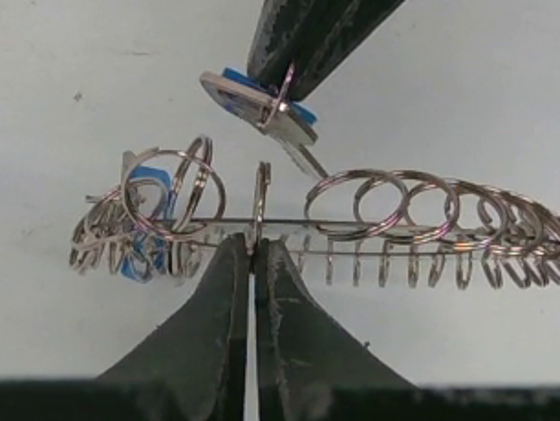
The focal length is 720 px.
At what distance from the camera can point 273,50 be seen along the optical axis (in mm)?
125

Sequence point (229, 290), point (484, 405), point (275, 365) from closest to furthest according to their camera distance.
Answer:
point (484, 405)
point (275, 365)
point (229, 290)

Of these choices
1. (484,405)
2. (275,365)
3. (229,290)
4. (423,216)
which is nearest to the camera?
(484,405)

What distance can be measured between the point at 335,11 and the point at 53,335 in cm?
25.9

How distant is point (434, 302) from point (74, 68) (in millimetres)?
204

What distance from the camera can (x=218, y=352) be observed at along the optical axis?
0.09 m

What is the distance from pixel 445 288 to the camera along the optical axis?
12.50 inches

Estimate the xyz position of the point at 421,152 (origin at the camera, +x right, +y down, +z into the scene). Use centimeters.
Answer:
(6.4, -2.6, 32.6)

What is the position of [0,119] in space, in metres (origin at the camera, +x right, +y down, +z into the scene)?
(-0.138, -0.045, 0.347)

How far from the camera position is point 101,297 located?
1.082ft

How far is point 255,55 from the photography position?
0.13 m

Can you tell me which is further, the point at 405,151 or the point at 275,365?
the point at 405,151

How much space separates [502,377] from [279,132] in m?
0.21

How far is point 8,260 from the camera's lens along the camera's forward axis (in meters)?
0.34

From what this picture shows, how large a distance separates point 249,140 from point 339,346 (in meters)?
0.25

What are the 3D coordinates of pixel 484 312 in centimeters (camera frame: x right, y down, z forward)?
(8.8, 4.4, 31.5)

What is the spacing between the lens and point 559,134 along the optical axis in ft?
1.06

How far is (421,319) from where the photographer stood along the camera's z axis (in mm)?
317

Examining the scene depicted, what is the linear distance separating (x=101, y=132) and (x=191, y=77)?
5.1cm

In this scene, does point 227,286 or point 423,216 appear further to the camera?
point 423,216

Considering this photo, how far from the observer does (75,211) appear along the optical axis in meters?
0.34

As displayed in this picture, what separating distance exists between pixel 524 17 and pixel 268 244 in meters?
0.24

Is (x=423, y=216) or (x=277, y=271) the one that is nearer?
(x=277, y=271)
